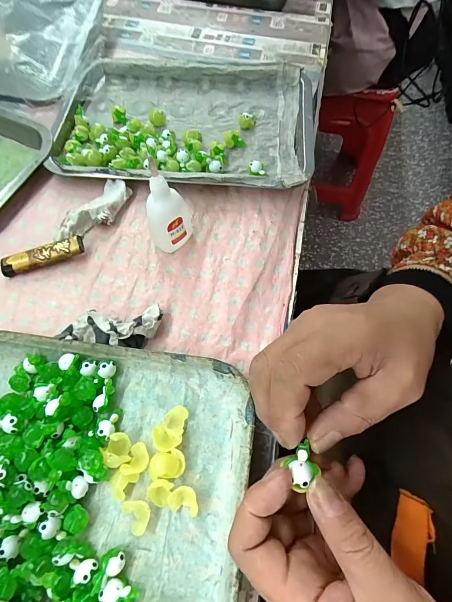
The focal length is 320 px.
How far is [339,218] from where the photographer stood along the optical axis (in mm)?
1229

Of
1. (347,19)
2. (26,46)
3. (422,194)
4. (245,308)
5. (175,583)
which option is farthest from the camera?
(422,194)

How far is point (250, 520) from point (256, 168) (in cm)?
33.4

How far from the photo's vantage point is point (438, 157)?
132.6cm

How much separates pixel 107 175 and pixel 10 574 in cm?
34.9

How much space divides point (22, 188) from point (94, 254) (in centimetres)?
13.0

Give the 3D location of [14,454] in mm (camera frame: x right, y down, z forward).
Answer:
(-154, 112, 236)

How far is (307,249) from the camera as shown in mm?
1183

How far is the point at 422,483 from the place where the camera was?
9.36 inches

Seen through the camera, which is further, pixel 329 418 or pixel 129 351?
pixel 129 351

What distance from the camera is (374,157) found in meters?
1.05

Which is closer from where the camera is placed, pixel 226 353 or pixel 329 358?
pixel 329 358

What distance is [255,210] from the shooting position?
36.5 cm

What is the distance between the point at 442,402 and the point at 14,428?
1.052 feet

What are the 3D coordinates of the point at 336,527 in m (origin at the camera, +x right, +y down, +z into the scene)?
(0.058, 0.119, 0.170)

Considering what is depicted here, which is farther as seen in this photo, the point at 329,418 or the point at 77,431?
the point at 77,431

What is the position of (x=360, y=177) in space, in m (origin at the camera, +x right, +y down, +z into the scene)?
(0.461, -0.422, 1.103)

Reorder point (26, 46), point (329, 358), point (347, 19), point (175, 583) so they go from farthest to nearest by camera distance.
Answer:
point (347, 19) → point (26, 46) → point (175, 583) → point (329, 358)

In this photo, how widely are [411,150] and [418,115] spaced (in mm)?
170

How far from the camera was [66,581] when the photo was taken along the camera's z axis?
213 mm

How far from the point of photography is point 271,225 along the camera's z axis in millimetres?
357

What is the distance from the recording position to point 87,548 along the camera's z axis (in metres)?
0.23

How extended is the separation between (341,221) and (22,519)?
1.24 meters
